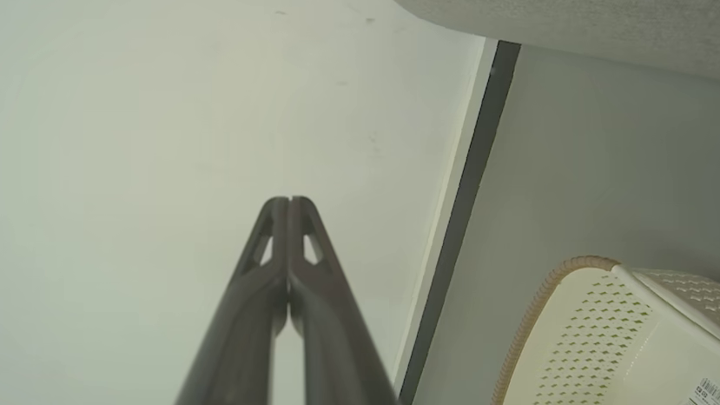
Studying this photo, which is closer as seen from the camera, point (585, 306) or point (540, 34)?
point (540, 34)

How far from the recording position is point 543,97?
64.4cm

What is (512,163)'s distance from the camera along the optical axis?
70.4cm

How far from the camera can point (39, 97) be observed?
510 millimetres

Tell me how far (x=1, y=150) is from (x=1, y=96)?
8.0 cm

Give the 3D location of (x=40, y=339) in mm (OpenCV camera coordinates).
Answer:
(-566, 245, 674)

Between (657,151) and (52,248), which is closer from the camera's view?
(657,151)

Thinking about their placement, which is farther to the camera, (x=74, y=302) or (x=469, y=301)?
(x=469, y=301)

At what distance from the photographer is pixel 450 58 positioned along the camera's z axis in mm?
642

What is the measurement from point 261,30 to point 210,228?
31.8 centimetres

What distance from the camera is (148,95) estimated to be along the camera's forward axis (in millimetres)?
550

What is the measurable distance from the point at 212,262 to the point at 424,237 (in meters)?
0.381

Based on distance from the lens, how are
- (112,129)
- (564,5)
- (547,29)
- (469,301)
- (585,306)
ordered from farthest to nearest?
1. (469,301)
2. (112,129)
3. (585,306)
4. (547,29)
5. (564,5)

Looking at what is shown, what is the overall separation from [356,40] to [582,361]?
1.602 ft

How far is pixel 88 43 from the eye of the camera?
1.639ft

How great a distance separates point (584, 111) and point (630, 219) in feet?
0.496

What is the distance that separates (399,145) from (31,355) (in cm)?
75.2

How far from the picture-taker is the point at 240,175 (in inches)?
25.15

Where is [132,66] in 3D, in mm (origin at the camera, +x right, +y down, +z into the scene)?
(-304, -183, 527)

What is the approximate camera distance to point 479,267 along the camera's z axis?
2.561 feet

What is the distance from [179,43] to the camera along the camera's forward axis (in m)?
0.530

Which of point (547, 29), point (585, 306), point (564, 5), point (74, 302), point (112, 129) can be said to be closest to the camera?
point (564, 5)

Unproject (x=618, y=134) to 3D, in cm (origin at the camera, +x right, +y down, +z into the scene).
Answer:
(30.7, -8.2, 53.5)
